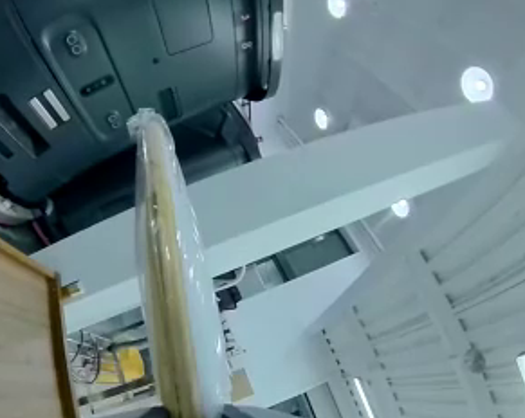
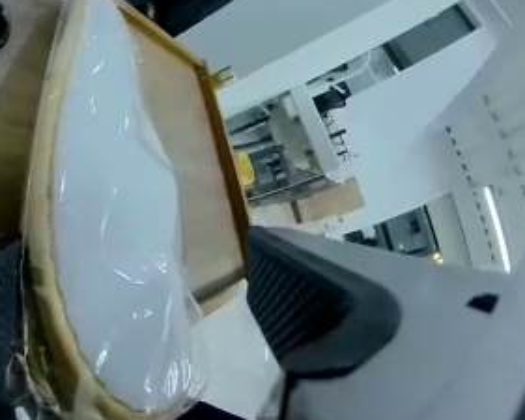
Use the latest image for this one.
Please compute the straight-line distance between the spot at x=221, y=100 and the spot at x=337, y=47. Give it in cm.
about 34.6 centimeters
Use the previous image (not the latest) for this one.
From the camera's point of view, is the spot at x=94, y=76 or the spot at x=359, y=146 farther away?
the spot at x=359, y=146
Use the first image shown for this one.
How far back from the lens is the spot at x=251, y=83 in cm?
about 89.5 centimeters
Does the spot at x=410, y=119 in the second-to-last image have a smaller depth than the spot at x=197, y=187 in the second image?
no
